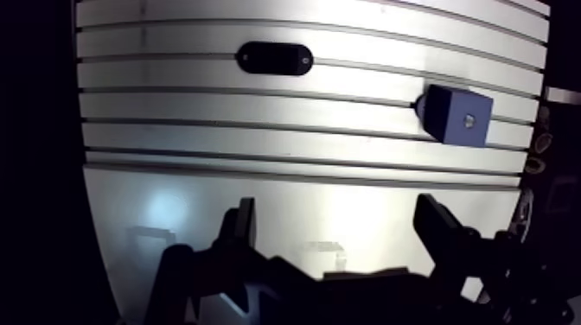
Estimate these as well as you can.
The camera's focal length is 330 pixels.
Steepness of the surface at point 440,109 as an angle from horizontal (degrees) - 85°
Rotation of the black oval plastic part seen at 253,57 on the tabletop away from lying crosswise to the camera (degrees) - 4°
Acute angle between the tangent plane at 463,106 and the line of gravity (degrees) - 89°
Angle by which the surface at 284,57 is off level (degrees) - 3°
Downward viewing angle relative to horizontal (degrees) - 71°
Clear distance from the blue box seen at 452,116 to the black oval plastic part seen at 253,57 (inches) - 6.6 in
